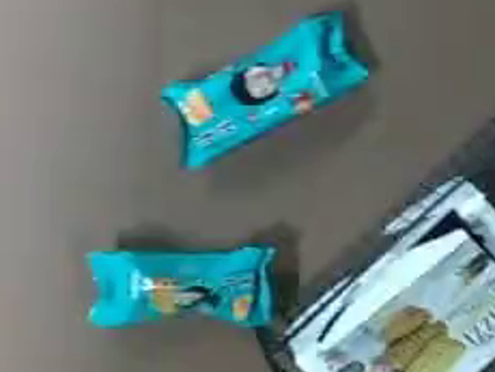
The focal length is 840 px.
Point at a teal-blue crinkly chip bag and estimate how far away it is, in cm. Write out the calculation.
Position in the image: (306, 65)
Endpoints: (184, 125), (345, 48)
Span in the image = sqrt((345 - 184)^2 + (125 - 48)^2) = 178 px
Actual span: about 11.3 cm
Depth = focal length * actual span / span in the image = 840 * 11.3 / 178 = 53.3 cm
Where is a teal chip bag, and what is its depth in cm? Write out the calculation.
Position in the image: (143, 284)
Endpoints: (97, 285), (270, 285)
Span in the image = 270 - 97 = 173 px
Actual span: about 11.4 cm
Depth = focal length * actual span / span in the image = 840 * 11.4 / 173 = 55.4 cm
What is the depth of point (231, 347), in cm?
59.6
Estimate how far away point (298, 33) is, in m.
0.523
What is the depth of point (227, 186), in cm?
57.2
